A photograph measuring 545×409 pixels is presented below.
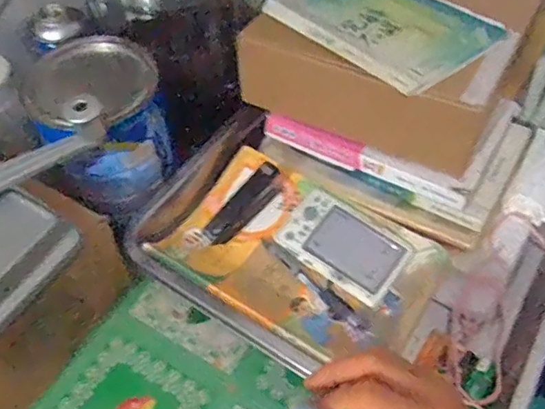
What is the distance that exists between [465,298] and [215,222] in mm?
262

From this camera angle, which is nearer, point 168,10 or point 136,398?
point 136,398

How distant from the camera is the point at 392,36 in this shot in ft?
1.738

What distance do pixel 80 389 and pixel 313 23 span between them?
430 millimetres

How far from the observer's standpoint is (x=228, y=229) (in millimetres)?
542

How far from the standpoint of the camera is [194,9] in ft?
1.809

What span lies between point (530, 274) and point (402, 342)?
16.1 cm

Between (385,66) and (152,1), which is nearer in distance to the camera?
(385,66)

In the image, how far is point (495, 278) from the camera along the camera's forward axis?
0.527 meters

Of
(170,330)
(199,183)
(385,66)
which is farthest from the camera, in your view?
(199,183)

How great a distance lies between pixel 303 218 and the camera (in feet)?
1.826

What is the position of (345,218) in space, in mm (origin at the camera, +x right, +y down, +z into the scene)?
(78, 15, 551)

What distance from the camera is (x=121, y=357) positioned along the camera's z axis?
0.516 metres

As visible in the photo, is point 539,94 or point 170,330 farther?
point 539,94

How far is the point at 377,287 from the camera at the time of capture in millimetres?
516

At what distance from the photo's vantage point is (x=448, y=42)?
20.40 inches

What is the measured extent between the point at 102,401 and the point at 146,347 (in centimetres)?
6.3

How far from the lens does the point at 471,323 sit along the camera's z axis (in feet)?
1.663

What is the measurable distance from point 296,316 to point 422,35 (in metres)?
0.308

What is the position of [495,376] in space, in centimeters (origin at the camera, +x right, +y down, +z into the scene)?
(19.8, 15.3, 45.9)

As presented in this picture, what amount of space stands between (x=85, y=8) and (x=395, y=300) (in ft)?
1.426

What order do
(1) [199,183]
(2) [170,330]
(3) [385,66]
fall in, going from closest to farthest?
(3) [385,66] < (2) [170,330] < (1) [199,183]

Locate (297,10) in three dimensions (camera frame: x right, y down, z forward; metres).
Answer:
(0.027, -0.204, 0.554)
